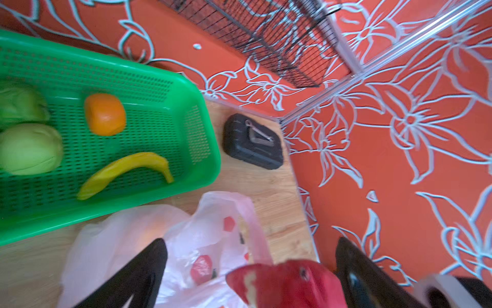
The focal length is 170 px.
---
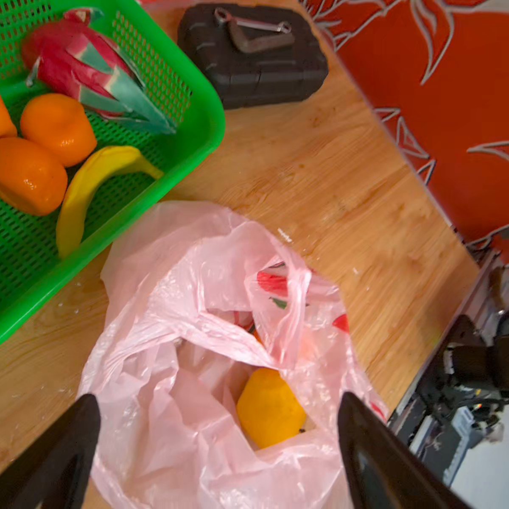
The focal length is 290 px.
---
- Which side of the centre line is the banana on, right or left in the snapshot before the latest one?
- Left.
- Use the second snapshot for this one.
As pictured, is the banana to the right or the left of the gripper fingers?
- Left.
